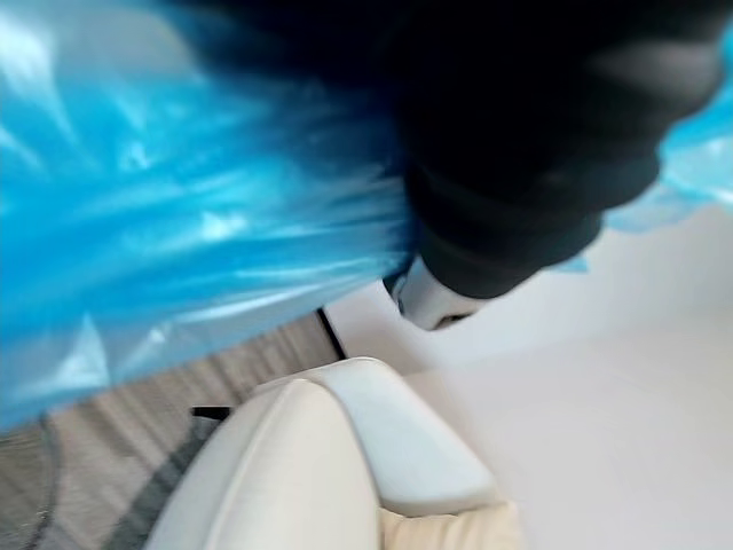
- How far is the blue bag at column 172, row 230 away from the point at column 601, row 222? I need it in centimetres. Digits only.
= 10.8
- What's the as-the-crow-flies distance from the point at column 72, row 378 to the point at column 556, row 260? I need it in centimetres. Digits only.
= 13.1
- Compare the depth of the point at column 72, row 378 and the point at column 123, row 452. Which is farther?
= point at column 123, row 452
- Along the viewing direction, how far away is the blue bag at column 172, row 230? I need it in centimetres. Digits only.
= 8.3
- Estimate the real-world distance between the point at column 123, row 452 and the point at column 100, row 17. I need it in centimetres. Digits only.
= 90.5
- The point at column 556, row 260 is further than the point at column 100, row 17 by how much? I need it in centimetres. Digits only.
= 3.0
